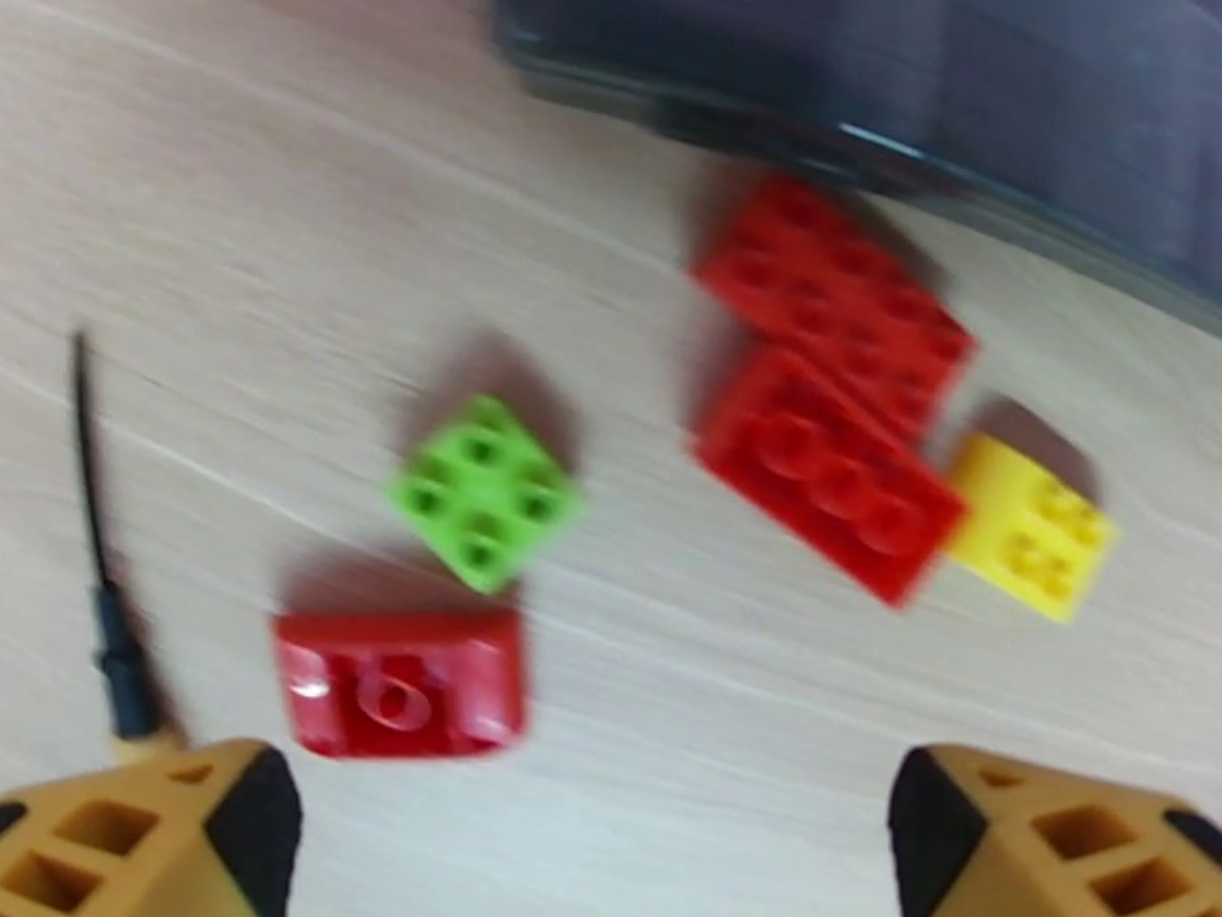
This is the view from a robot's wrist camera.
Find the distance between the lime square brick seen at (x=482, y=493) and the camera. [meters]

The camera is 0.17 meters from the lime square brick seen at (x=482, y=493).

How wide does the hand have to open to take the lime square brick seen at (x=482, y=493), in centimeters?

Around 3 centimeters across.

